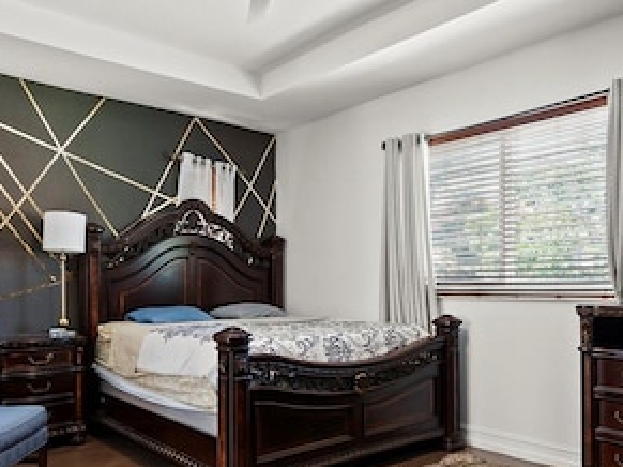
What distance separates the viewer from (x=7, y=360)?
3896 mm

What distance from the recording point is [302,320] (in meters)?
4.89

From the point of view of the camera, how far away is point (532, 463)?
3819mm

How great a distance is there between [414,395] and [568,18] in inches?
95.2

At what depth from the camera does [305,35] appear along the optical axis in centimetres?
445

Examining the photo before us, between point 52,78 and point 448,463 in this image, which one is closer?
point 448,463

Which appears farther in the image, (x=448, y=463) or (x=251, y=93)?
(x=251, y=93)

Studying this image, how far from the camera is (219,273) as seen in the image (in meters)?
5.39

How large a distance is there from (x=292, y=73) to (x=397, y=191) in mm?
1202

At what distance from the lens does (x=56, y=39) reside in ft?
13.1

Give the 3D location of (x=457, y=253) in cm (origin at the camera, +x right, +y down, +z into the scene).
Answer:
(106, 17, 450)

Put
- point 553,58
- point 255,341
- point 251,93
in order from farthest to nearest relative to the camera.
point 251,93
point 553,58
point 255,341

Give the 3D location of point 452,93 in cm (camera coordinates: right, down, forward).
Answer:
(102, -99, 458)

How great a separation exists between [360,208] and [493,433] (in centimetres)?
209

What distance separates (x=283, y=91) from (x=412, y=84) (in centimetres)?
99

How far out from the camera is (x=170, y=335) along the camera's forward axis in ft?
11.9

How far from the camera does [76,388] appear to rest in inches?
164

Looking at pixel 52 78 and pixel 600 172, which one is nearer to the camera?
pixel 600 172

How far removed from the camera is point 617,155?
3611 millimetres

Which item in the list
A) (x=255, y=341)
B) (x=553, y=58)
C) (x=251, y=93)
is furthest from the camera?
(x=251, y=93)

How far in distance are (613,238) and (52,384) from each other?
12.1ft

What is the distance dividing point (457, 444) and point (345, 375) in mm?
1168

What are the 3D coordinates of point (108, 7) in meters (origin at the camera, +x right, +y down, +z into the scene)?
(-1.28, -1.40, 3.95)
